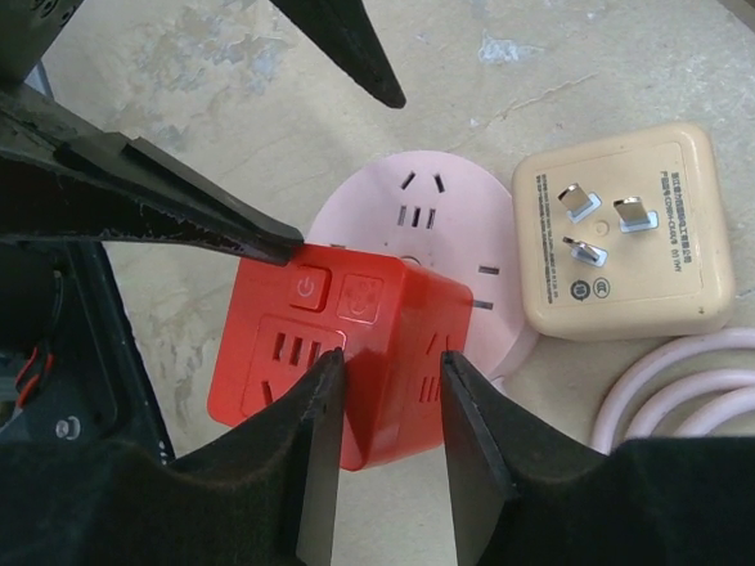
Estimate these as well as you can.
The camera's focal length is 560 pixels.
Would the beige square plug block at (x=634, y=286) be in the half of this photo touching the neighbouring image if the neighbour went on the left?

no

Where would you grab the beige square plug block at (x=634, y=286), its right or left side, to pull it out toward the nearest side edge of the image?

right

